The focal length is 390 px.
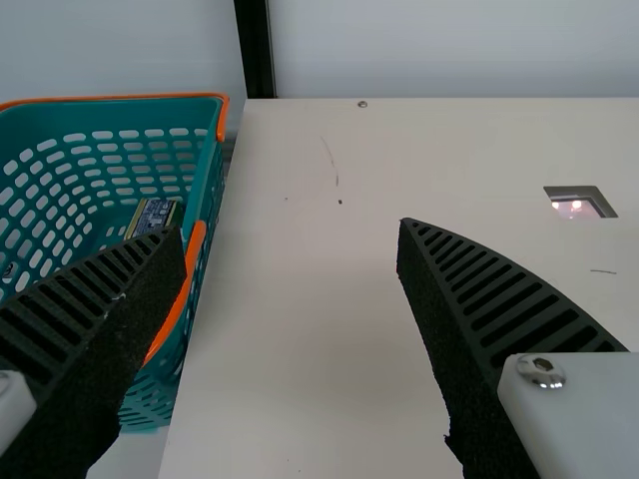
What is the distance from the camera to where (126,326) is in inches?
3.77

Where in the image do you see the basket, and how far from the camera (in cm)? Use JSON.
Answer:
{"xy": [111, 107], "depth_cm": 47.7}

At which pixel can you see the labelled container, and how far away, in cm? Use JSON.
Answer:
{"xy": [156, 218], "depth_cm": 51.4}

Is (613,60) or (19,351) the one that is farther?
(613,60)

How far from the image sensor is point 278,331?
319 mm

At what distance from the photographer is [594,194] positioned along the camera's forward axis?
426 mm

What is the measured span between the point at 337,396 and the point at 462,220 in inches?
8.78

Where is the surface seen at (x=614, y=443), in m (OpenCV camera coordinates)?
(0.043, 0.031, 0.057)

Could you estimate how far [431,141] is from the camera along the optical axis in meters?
0.49

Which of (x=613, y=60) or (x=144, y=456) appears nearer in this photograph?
(x=144, y=456)

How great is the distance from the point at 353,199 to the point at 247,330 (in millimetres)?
183

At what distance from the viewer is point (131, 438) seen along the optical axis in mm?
352

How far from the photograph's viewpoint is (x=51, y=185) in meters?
0.48

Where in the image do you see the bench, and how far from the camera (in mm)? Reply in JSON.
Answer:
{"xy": [319, 348], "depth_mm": 309}

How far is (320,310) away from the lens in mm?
332

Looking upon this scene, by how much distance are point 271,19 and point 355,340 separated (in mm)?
439

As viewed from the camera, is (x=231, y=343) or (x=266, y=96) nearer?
(x=231, y=343)

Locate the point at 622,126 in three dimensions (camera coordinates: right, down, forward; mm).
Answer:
(400, -142, 509)

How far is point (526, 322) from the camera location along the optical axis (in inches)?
3.29

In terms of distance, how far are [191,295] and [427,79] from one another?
465 millimetres
